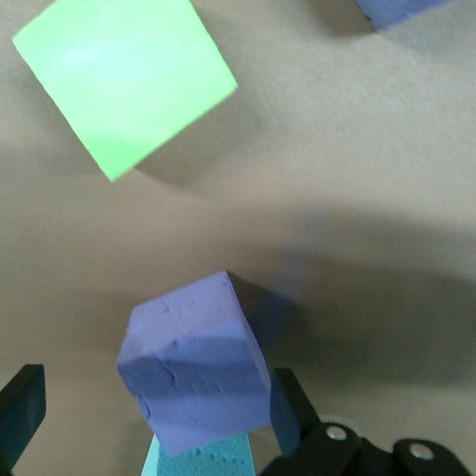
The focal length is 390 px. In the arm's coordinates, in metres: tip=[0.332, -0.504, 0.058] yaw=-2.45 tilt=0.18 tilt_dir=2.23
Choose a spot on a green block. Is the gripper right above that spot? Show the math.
Green block: at (132, 69)
Where the gripper would land: (159, 376)
Error right in the picture ≈ -0.005 m
Error up in the picture ≈ 0.126 m
Picture right, in the arm's axes = (cos(yaw), sin(yaw)) = (cos(-2.45), sin(-2.45)) = (-0.770, -0.638)
Picture up, in the arm's axes = (-sin(yaw), cos(yaw)) = (0.638, -0.770)
Move = error right × picture right + error up × picture up = -0.005 × (-0.770, -0.638) + 0.126 × (0.638, -0.770) = (0.084, -0.094) m
Target = tip + move = (0.332, -0.504) + (0.084, -0.094) = (0.416, -0.598) m
Distance to move = √(0.084² + (-0.094)²) = 0.126 m
Lined up (within 0.02 m)? 0.126 ≥ 0.02, so no
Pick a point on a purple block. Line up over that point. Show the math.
Purple block: at (191, 362)
Where the gripper would land: (159, 376)
Error right in the picture ≈ 0.015 m
Error up in the picture ≈ 0.007 m
Picture right, in the arm's axes = (cos(yaw), sin(yaw)) = (cos(-2.45), sin(-2.45)) = (-0.770, -0.638)
Picture up, in the arm's axes = (-sin(yaw), cos(yaw)) = (0.638, -0.770)
Move = error right × picture right + error up × picture up = 0.015 × (-0.770, -0.638) + 0.007 × (0.638, -0.770) = (-0.007, -0.015) m
Target = tip + move = (0.332, -0.504) + (-0.007, -0.015) = (0.325, -0.519) m
Distance to move = √((-0.007)² + (-0.015)²) = 0.017 m
Lined up already (within 0.02 m)? 0.017 < 0.02, so yes
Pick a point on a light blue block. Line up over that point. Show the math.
Light blue block: at (226, 456)
Where the gripper would land: (159, 376)
Error right in the picture ≈ 0.034 m
Error up in the picture ≈ -0.069 m
Picture right, in the arm's axes = (cos(yaw), sin(yaw)) = (cos(-2.45), sin(-2.45)) = (-0.770, -0.638)
Picture up, in the arm's axes = (-sin(yaw), cos(yaw)) = (0.638, -0.770)
Move = error right × picture right + error up × picture up = 0.034 × (-0.770, -0.638) + (-0.069) × (0.638, -0.770) = (-0.070, 0.031) m
Target = tip + move = (0.332, -0.504) + (-0.070, 0.031) = (0.262, -0.473) m
Distance to move = √((-0.070)² + 0.031²) = 0.077 m
Lined up already (within 0.02 m)? 0.077 ≥ 0.02, so no
